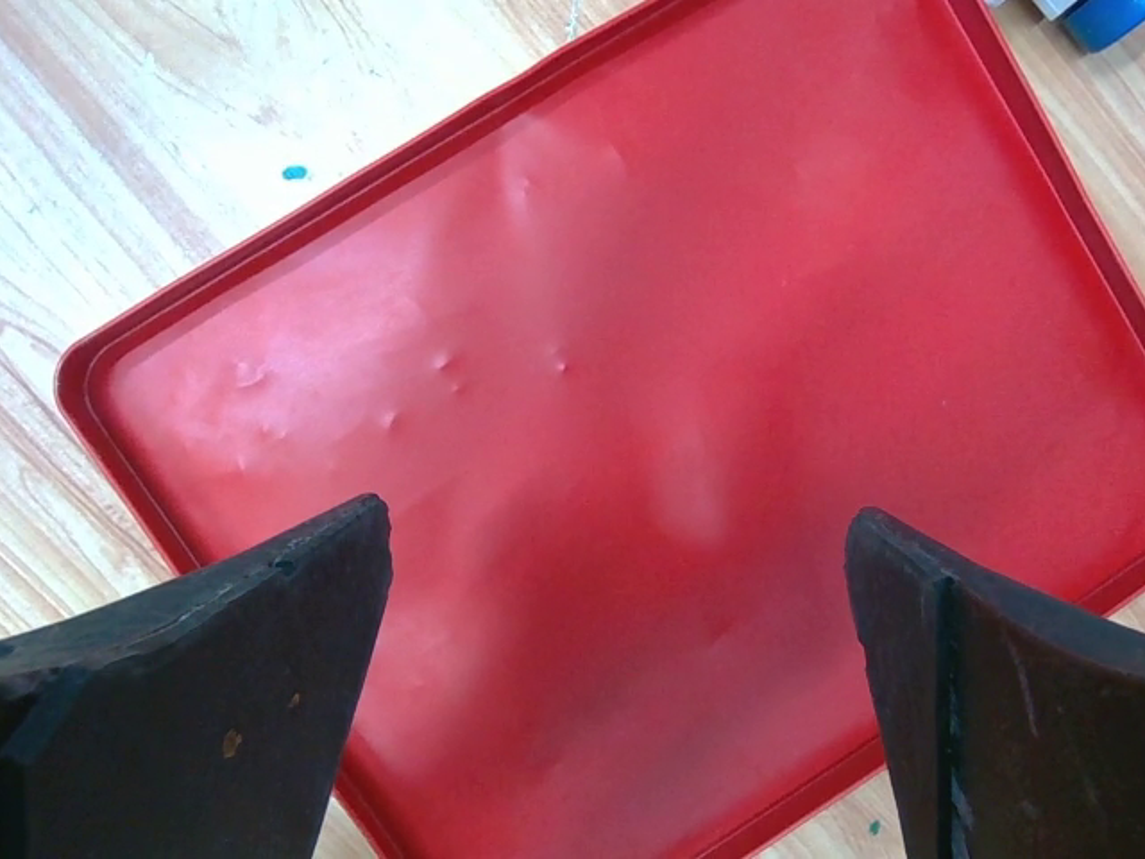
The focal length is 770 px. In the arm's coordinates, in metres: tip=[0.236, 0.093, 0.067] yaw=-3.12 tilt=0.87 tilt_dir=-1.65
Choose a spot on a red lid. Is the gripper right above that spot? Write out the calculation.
Red lid: at (720, 303)
Where the gripper would land: (603, 491)
Offset right in the picture ≈ 0.031 m
Offset up in the picture ≈ 0.049 m
Picture right, in the arm's axes = (cos(yaw), sin(yaw)) = (cos(-3.12), sin(-3.12)) = (-1.000, -0.022)
Picture up, in the arm's axes = (-sin(yaw), cos(yaw)) = (0.022, -1.000)
Move = offset right * picture right + offset up * picture up = 0.031 * (-1.000, -0.022) + 0.049 * (0.022, -1.000) = (-0.030, -0.050) m
Target = tip + move = (0.236, 0.093) + (-0.030, -0.050) = (0.206, 0.043) m
Distance to move = sqrt((-0.030)^2 + (-0.050)^2) = 0.058 m
Lined up (within 0.02 m)? 0.058 >= 0.02, so no
